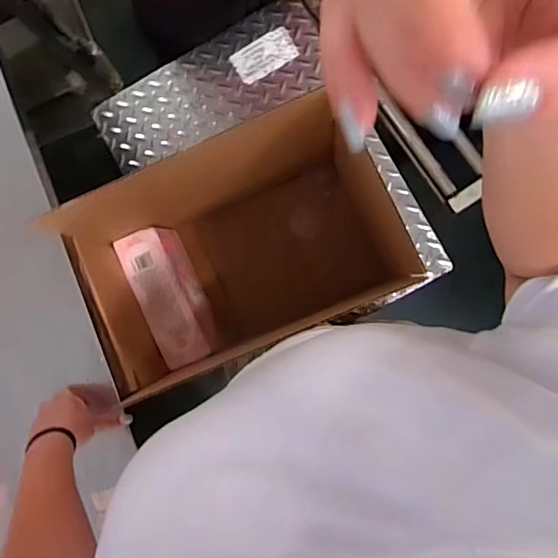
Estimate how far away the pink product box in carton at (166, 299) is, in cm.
91.5
